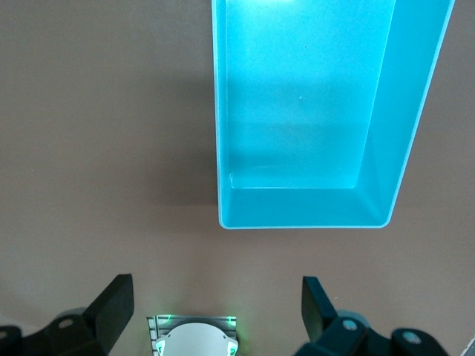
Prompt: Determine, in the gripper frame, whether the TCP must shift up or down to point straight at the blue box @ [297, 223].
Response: Down

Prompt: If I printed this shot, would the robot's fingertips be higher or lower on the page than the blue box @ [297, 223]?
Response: Lower

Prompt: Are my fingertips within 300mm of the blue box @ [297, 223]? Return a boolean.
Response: True

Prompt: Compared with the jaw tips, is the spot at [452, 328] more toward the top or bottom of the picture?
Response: Bottom

